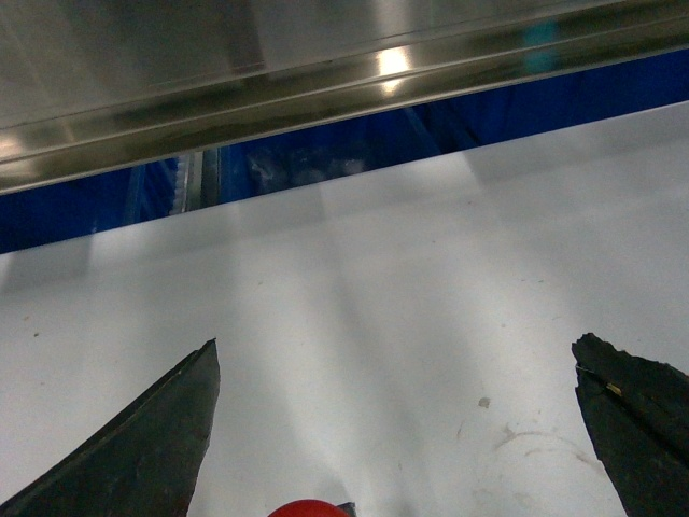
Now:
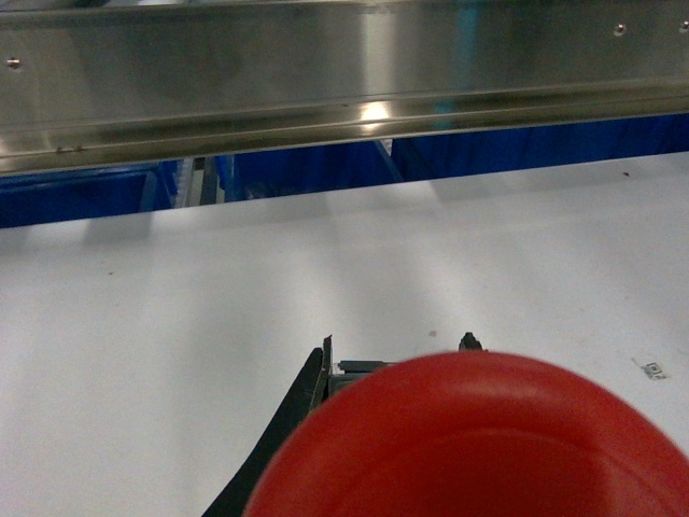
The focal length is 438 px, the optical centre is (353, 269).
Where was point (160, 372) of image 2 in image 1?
hidden
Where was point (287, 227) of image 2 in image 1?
[270, 243]
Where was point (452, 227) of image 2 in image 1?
[502, 223]
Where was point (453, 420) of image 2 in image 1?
out of view
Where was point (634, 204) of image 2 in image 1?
out of view
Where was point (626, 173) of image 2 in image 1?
out of view
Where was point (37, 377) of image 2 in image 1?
out of view
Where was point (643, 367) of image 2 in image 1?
out of view
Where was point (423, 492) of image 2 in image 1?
out of view
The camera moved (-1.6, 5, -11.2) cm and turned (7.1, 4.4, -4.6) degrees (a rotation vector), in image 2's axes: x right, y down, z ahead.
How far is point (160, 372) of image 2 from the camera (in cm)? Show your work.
Same point in image 1: hidden, so can't triangulate
Estimated depth ≈ 29.7 cm
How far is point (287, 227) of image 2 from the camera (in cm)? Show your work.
Same point in image 1: (270, 243)
Lens distortion: small
With the camera's turn undone = (270, 243) rotated by (-7.1, -4.4, 4.6) degrees = (235, 289)
Disparity in y = 289 - 227 = 62 px
Pixels from centre = 289 - 269 = 20 px
Depth = (focal length × move down - pixels from centre × move ahead) / disparity = (438 × 5 - 20 × (-11.2)) / 62 = (2190 - (-224)) / 62 = 2414 / 62 = 38.9 cm
